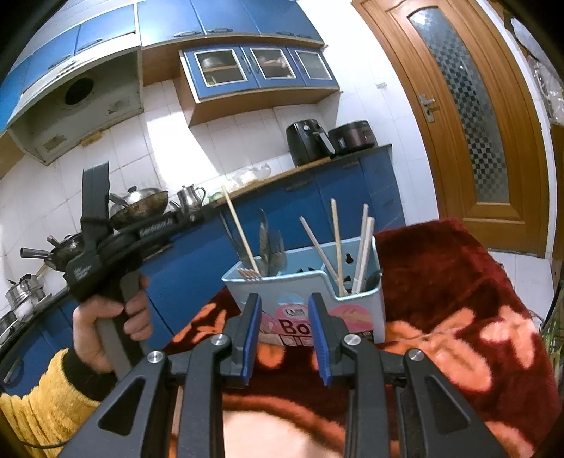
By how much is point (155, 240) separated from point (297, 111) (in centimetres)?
168.5

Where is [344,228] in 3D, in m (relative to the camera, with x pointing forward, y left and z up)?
(1.102, -0.323, 0.083)

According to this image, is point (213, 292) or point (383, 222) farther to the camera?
point (383, 222)

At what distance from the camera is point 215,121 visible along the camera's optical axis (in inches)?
46.05

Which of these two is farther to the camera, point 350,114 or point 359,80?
point 350,114

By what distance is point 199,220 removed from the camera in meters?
0.22

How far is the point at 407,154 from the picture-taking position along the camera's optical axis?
1.20m

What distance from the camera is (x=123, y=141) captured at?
0.90m

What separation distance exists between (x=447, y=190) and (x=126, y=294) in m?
1.57

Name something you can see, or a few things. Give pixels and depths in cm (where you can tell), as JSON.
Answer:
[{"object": "yellow sleeve", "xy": [46, 397]}, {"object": "red blanket", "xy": [440, 282], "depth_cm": 24.3}, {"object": "pale blue utensil box", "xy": [355, 316], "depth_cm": 21.1}, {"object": "wok", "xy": [141, 208], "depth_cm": 71.5}]

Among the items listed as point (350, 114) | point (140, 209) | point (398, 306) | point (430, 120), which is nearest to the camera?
point (398, 306)

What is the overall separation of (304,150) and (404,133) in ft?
2.33

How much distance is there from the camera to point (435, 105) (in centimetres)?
85.2

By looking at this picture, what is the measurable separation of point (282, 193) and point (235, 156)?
0.59m

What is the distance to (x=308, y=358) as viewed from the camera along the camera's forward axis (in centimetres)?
23.3

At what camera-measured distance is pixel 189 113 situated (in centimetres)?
98.3

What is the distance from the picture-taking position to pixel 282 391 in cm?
19.6

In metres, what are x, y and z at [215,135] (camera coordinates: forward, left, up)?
(1.184, 0.419, 0.684)
